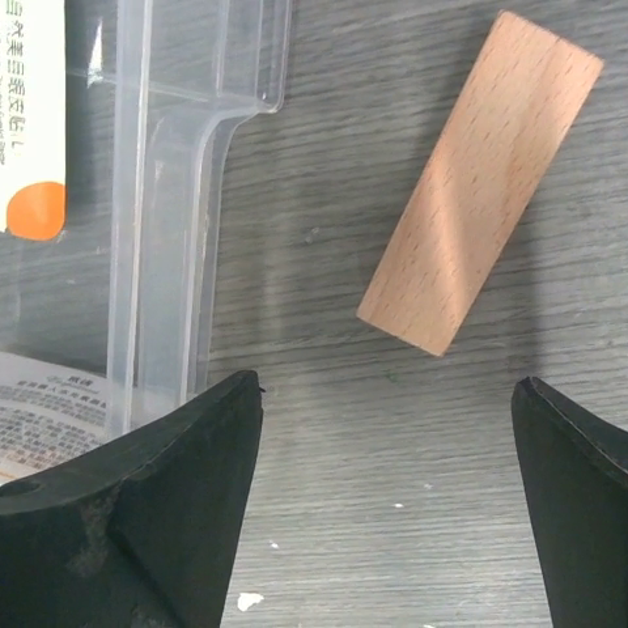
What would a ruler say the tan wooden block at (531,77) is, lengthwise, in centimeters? approximately 7.4 centimeters
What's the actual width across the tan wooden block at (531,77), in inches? approximately 0.9 inches
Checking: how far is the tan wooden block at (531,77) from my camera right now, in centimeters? approximately 11.7 centimeters
